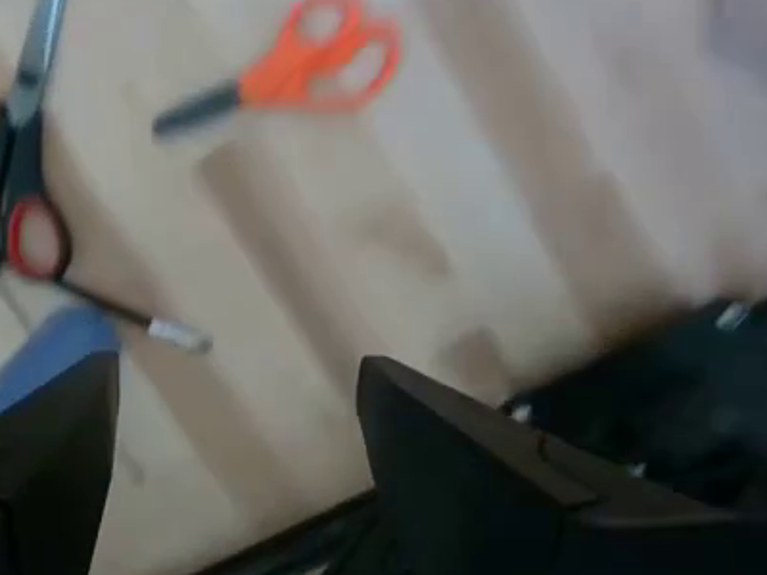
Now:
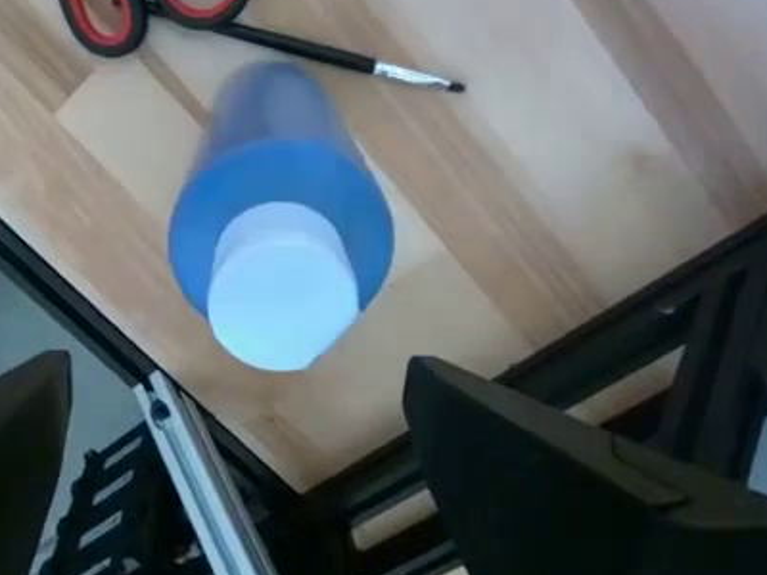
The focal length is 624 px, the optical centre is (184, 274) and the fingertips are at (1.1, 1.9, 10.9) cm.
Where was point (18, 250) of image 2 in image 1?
out of view
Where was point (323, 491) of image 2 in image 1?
out of view
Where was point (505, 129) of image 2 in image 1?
[238, 377]
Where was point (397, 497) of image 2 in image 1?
out of view
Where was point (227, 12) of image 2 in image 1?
[53, 273]
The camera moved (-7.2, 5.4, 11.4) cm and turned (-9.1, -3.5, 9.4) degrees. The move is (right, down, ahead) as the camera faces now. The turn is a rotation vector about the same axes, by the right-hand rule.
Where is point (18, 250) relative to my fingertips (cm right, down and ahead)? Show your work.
In image 1: out of view, so can't triangulate
Depth by eye ≈ 29.7 cm
Right of the camera = (x - centre x) · depth / focal length = (18 - 184) · 29.7 / 624 = -7.9 cm
Down from the camera = (y - centre y) · depth / focal length = (250 - 274) · 29.7 / 624 = -1.1 cm
Offset = (right, down, depth) - fingertips = (-7.9, -1.1, 29.7) - (1.1, 1.9, 10.9) = (-9.0, -3.0, 18.8) cm
If I closed now, would that point be between the fingertips? no
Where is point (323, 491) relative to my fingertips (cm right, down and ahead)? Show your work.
In image 1: out of view, so can't triangulate
Depth by eye ≈ 34.0 cm
Right of the camera = (x - centre x) · depth / focal length = (323 - 184) · 34.0 / 624 = 7.6 cm
Down from the camera = (y - centre y) · depth / focal length = (491 - 274) · 34.0 / 624 = 11.8 cm
Offset = (right, down, depth) - fingertips = (7.6, 11.8, 34.0) - (1.1, 1.9, 10.9) = (6.5, 9.9, 23.1) cm
If I closed now, would that point be between the fingertips? no
